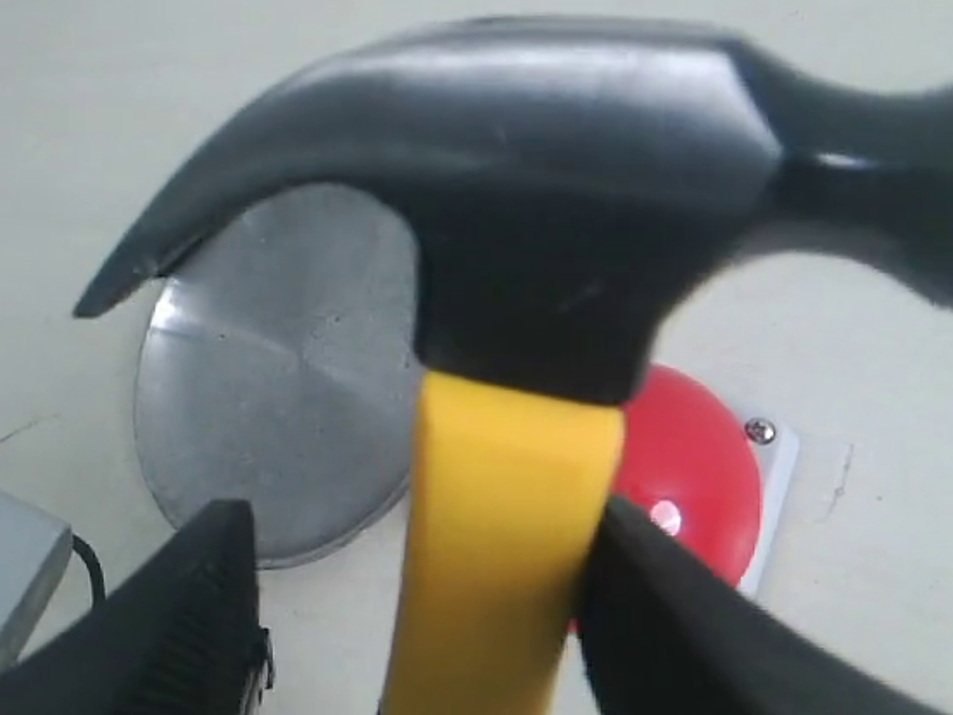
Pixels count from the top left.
Q: left or right of the gripper, the red button near (694,461)?
A: left B: right
A: B
Q: In the direction the gripper is pointing, how far off is the red button near (694,461)?
A: 4.3 centimeters B: 12.6 centimeters C: 21.6 centimeters D: 7.3 centimeters
A: B
